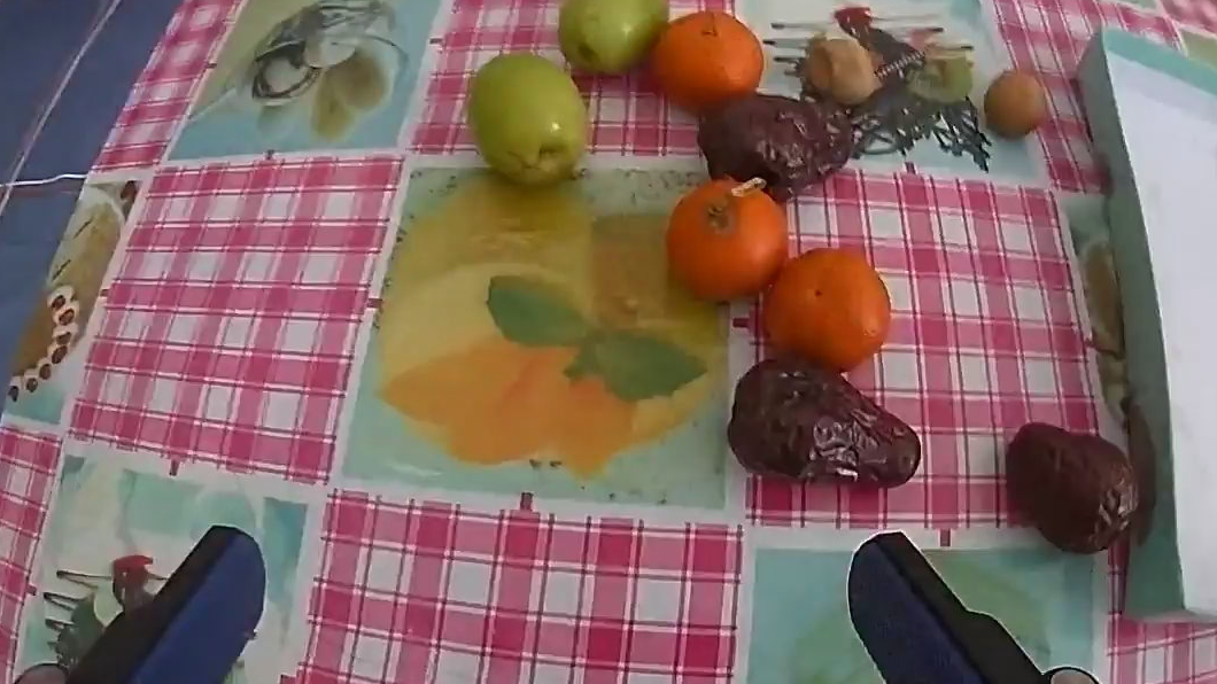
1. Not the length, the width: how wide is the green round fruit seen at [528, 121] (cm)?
About 3.8cm
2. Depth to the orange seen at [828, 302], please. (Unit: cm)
About 17.7cm
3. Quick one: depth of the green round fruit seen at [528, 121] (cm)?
About 21.3cm
